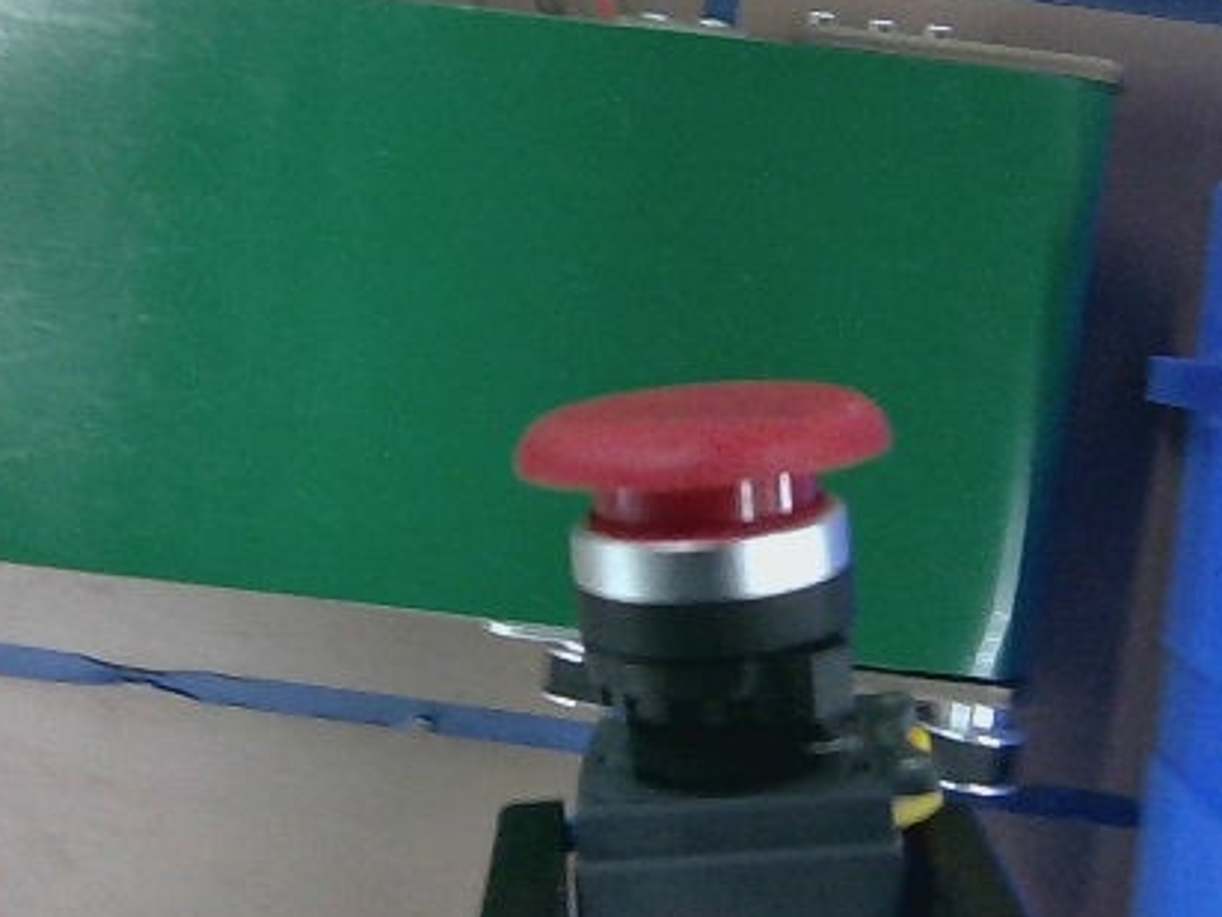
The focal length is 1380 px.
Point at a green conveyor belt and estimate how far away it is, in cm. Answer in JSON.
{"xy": [274, 235], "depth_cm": 34.0}
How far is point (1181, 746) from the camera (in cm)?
38.4
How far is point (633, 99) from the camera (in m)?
0.34
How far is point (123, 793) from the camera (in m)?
0.42
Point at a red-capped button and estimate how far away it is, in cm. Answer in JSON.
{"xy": [704, 455], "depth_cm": 14.7}
